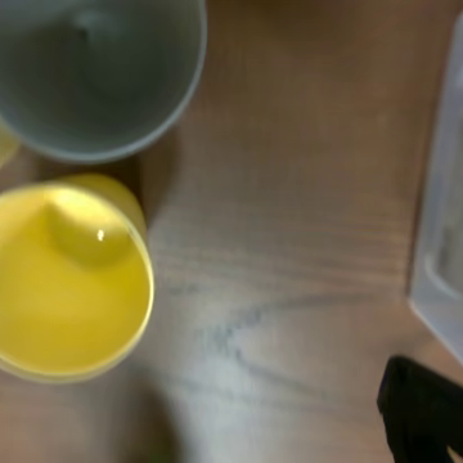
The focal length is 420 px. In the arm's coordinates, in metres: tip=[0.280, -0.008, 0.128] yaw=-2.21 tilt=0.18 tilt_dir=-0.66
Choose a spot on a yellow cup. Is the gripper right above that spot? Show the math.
Yellow cup: at (52, 269)
Going straight down, the gripper lands at: (168, 224)
Offset right in the picture: about -0.060 m
Offset up in the picture: about -0.020 m
Picture right, in the arm's axes = (cos(yaw), sin(yaw)) = (cos(-2.21), sin(-2.21)) = (-0.597, -0.803)
Picture up, in the arm's axes = (-sin(yaw), cos(yaw)) = (0.803, -0.597)
Move = offset right * picture right + offset up * picture up = -0.060 * (-0.597, -0.803) + (-0.020) * (0.803, -0.597) = (0.020, 0.060) m
Target = tip + move = (0.280, -0.008) + (0.020, 0.060) = (0.300, 0.052) m
Distance to move = sqrt(0.020^2 + 0.060^2) = 0.063 m
Lined up (within 0.02 m)? 0.063 >= 0.02, so no
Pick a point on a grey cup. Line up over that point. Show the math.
Grey cup: at (85, 64)
Going straight down, the gripper lands at: (168, 224)
Offset right in the picture: about -0.041 m
Offset up in the picture: about 0.082 m
Picture right, in the arm's axes = (cos(yaw), sin(yaw)) = (cos(-2.21), sin(-2.21)) = (-0.597, -0.803)
Picture up, in the arm's axes = (-sin(yaw), cos(yaw)) = (0.803, -0.597)
Move = offset right * picture right + offset up * picture up = -0.041 * (-0.597, -0.803) + 0.082 * (0.803, -0.597) = (0.090, -0.016) m
Target = tip + move = (0.280, -0.008) + (0.090, -0.016) = (0.370, -0.024) m
Distance to move = sqrt(0.090^2 + (-0.016)^2) = 0.091 m
Lined up before the move (within 0.02 m)? 0.091 >= 0.02, so no
